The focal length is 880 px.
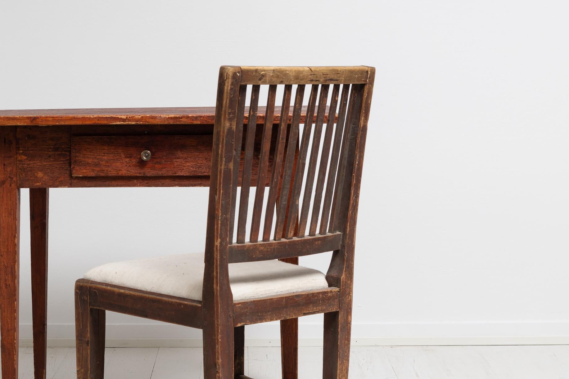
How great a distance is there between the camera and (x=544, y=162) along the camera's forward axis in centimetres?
326

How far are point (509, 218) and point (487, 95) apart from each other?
460 mm

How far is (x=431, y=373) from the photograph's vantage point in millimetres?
2862

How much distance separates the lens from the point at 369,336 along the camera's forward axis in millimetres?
3227

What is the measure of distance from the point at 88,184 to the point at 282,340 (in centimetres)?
65

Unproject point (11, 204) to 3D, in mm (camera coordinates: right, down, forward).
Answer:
(-658, 37, 2071)

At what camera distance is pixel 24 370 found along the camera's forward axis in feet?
9.27

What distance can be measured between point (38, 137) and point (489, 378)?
162cm

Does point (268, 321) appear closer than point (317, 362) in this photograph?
Yes

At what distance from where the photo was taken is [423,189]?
3223mm

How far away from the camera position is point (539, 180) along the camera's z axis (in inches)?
129

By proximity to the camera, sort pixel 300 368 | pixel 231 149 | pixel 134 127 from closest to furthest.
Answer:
pixel 231 149 < pixel 134 127 < pixel 300 368

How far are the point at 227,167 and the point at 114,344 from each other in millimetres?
1628

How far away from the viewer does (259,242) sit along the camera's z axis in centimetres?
181

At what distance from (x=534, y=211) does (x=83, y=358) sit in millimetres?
1921

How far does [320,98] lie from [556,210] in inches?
69.3

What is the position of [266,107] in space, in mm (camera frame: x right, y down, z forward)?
(-37, -172, 1831)

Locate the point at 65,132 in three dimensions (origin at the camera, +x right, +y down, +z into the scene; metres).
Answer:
(-0.52, -0.13, 2.05)

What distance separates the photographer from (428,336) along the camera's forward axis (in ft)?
10.6

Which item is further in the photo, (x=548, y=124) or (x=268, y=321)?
(x=548, y=124)

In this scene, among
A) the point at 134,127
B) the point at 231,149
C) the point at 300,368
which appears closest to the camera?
the point at 231,149

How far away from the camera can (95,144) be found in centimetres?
205

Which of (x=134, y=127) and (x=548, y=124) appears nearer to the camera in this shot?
(x=134, y=127)
